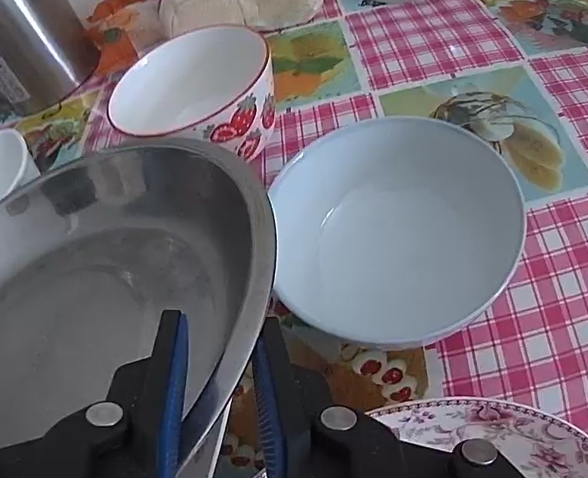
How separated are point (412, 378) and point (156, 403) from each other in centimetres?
15.0

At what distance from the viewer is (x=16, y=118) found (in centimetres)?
45.7

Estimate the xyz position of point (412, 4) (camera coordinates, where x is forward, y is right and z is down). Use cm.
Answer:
(38.0, 11.6, -20.8)

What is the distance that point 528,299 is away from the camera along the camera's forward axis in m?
0.21

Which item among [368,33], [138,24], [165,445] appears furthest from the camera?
[138,24]

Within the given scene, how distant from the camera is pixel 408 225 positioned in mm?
221

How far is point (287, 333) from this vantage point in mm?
233

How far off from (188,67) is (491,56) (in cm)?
22.9

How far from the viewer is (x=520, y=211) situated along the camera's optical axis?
0.18 meters

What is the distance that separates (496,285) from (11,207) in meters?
0.23

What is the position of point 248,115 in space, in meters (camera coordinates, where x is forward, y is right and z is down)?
(0.266, -0.026, -0.072)

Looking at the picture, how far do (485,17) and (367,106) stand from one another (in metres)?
0.15

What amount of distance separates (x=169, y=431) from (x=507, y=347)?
0.17 meters

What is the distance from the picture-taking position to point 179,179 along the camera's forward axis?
18.7cm

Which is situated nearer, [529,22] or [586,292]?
[586,292]

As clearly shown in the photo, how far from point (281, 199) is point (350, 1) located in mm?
292

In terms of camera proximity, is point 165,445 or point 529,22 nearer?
point 165,445

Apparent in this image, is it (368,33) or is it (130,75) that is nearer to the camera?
(130,75)

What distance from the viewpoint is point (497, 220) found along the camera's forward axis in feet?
0.62

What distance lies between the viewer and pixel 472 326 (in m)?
0.21

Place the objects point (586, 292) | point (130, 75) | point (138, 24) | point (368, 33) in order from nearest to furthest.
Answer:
point (586, 292) < point (130, 75) < point (368, 33) < point (138, 24)

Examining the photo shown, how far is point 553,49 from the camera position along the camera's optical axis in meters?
0.30

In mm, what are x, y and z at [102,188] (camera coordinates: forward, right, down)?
(204, -89, -23)
